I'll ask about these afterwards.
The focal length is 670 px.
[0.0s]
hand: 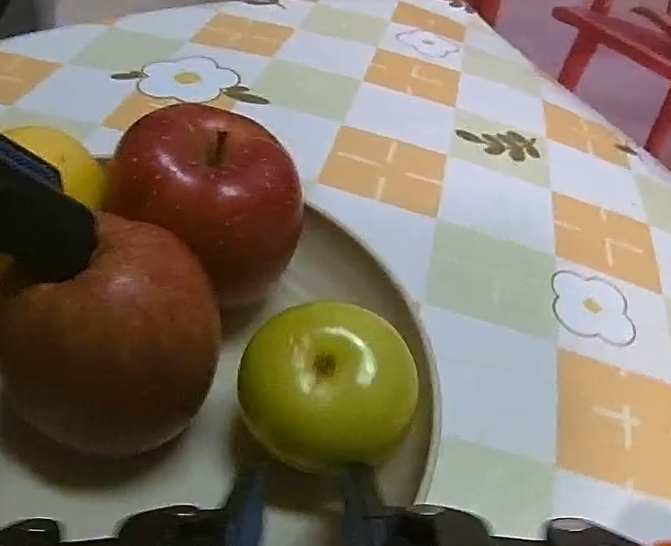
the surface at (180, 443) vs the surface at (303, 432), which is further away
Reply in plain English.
I'd go with the surface at (180, 443).

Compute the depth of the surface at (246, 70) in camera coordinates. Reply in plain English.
Depth: 37.1 cm.

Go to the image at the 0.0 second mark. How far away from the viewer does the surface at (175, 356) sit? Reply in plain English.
Looks like 15.5 cm.

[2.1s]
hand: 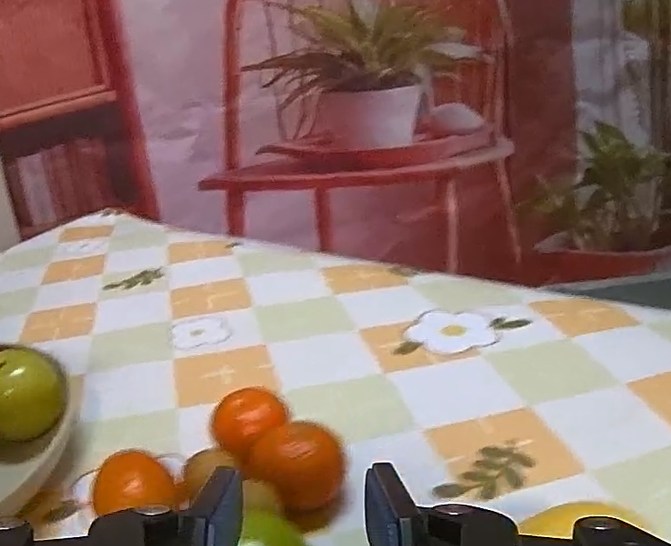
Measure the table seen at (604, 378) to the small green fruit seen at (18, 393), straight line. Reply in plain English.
Close to 29.3 cm.

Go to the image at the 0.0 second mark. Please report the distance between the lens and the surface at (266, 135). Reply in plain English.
It's roughly 21.2 cm from the lens.

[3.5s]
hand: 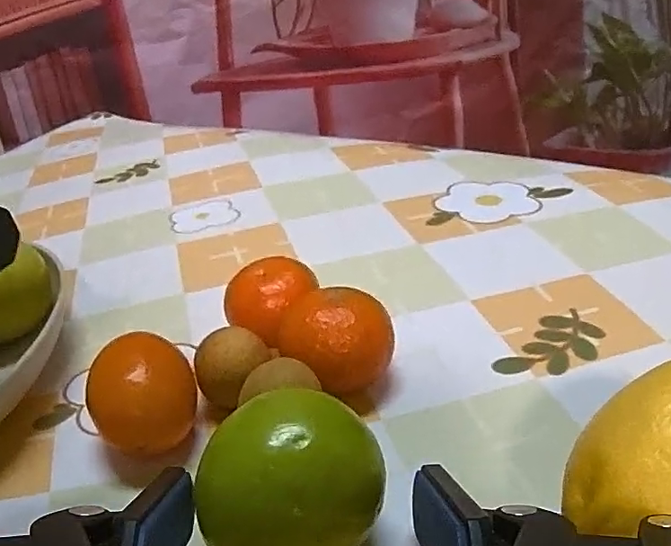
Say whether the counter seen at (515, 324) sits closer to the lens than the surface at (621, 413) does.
No

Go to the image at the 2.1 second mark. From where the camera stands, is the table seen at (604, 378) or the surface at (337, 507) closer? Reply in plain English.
I'd say the surface at (337, 507).

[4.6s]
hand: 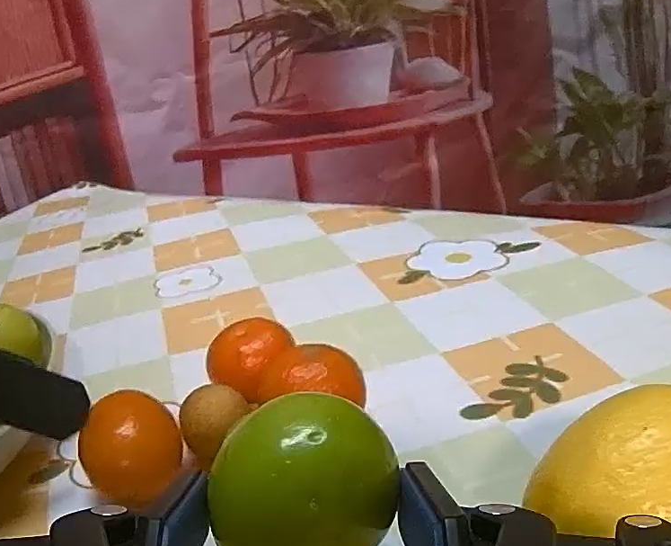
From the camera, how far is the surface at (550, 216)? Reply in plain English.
The surface at (550, 216) sits about 105.6 cm away.

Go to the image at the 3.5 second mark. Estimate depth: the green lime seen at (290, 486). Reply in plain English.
I'd estimate 12.4 cm.

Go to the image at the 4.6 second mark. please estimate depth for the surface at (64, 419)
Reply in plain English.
17.8 cm, roughly.

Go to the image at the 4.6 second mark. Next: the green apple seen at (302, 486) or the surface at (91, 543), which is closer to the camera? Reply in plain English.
The surface at (91, 543) is in front.

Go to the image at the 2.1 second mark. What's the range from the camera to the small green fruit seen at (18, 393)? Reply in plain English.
About 28.8 cm from the camera.

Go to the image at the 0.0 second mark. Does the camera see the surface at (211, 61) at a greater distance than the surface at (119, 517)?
Yes

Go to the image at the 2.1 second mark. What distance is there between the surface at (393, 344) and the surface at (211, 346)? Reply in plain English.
That's roughly 11.0 cm.

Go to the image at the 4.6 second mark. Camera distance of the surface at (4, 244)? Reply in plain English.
Close to 52.4 cm.

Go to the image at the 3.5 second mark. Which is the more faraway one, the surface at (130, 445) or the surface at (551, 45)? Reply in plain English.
the surface at (551, 45)

